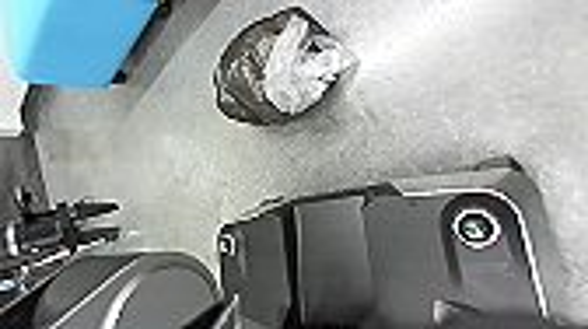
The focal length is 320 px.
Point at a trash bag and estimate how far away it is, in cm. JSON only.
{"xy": [243, 82], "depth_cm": 75.3}
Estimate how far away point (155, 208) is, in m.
1.48
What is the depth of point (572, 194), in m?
0.59
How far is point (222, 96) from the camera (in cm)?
84.0
